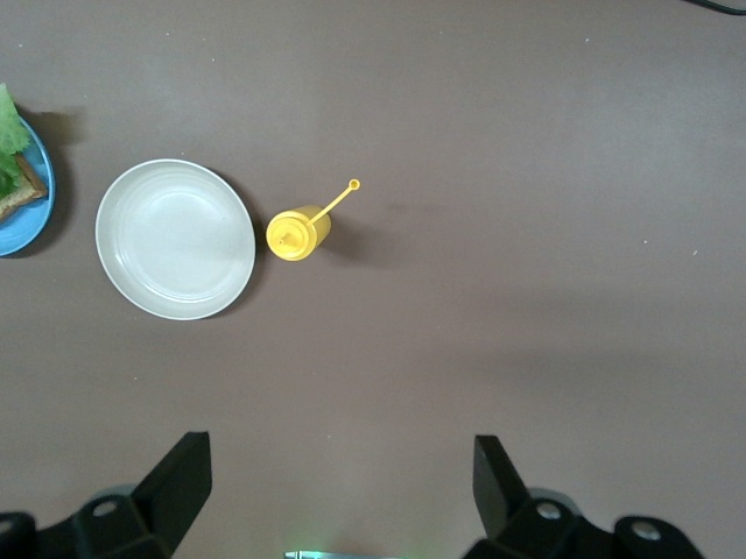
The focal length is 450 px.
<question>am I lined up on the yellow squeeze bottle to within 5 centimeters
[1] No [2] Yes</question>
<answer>1</answer>
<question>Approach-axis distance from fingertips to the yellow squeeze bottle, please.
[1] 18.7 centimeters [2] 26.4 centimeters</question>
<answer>2</answer>
